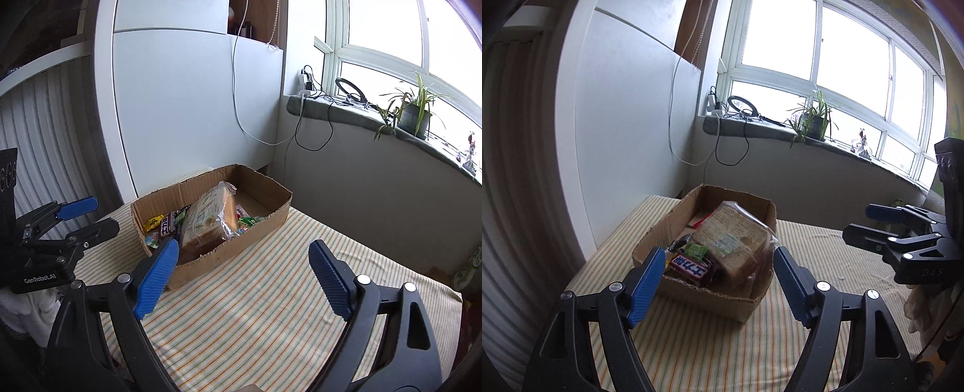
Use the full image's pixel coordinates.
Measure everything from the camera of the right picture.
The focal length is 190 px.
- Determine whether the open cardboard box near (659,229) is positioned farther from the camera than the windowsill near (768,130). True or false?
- False
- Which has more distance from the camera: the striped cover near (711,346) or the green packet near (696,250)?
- The green packet
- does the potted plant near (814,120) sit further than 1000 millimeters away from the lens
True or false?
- False
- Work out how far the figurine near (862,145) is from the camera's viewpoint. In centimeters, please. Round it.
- Approx. 80 centimeters
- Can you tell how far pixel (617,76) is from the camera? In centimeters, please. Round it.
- Approx. 22 centimeters
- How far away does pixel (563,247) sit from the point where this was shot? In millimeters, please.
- Approx. 223 millimeters
